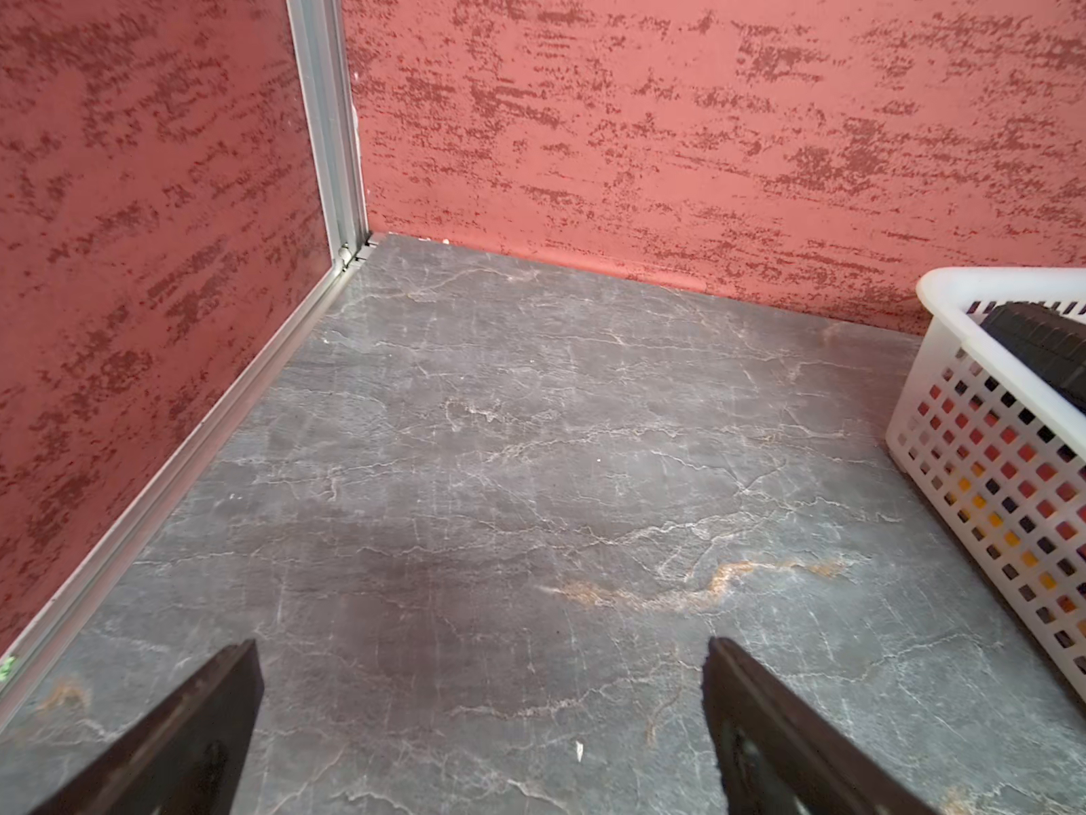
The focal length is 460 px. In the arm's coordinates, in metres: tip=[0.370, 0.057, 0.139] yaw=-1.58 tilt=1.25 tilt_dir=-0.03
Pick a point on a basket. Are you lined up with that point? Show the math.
Basket: at (1022, 473)
Where the gripper would land if lowered straight down: (458, 775)
Gap right in the image ≈ 0.270 m
Gap up in the image ≈ 0.103 m
Image right, in the arm's axes = (cos(yaw), sin(yaw)) = (cos(-1.58), sin(-1.58)) = (-0.009, -1.000)
Image up, in the arm's axes = (-sin(yaw), cos(yaw)) = (1.000, -0.009)
Move = gap right × image right + gap up × image up = 0.270 × (-0.009, -1.000) + 0.103 × (1.000, -0.009) = (0.101, -0.271) m
Target = tip + move = (0.370, 0.057) + (0.101, -0.271) = (0.471, -0.214) m
Distance to move = √(0.101² + (-0.271)²) = 0.289 m
Lined up (within 0.02 m)? 0.289 ≥ 0.02, so no
